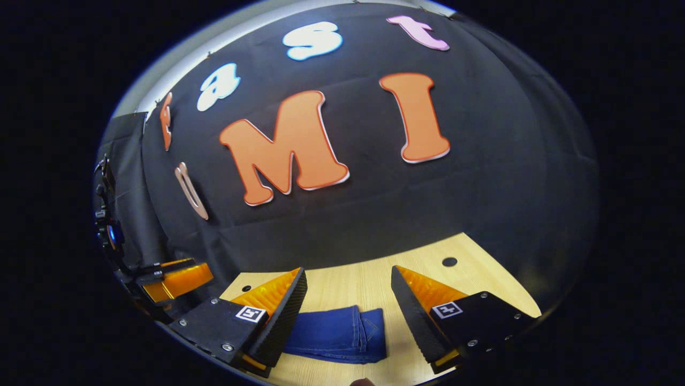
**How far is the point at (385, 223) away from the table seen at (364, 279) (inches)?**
Roughly 9.0 inches.

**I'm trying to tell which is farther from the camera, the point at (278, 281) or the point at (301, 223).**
The point at (301, 223).

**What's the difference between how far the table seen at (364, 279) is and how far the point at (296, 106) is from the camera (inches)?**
Roughly 4.6 inches.

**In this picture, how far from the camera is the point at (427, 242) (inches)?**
Roughly 22.4 inches.

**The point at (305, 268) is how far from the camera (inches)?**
Roughly 25.3 inches.

